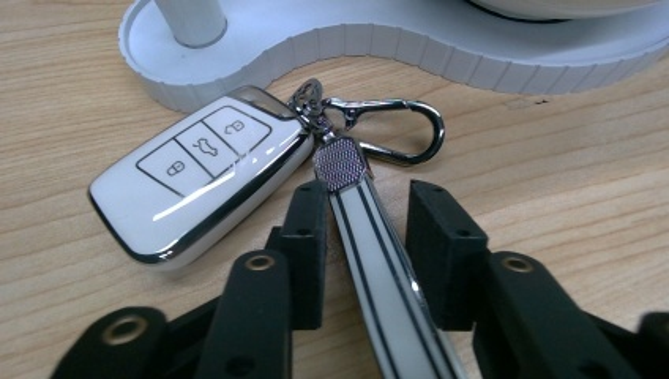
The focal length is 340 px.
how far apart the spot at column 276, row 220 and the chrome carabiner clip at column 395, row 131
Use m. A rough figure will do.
0.07 meters
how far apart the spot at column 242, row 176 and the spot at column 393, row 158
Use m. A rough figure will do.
0.07 meters
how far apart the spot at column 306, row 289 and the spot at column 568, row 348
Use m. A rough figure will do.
0.05 meters
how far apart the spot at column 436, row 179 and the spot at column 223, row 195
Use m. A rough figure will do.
0.10 meters
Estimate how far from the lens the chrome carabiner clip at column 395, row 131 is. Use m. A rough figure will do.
0.17 meters
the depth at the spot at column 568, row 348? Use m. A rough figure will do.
0.05 meters
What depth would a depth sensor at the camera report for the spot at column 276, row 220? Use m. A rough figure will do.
0.15 meters
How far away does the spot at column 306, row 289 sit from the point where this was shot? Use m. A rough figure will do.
0.08 meters
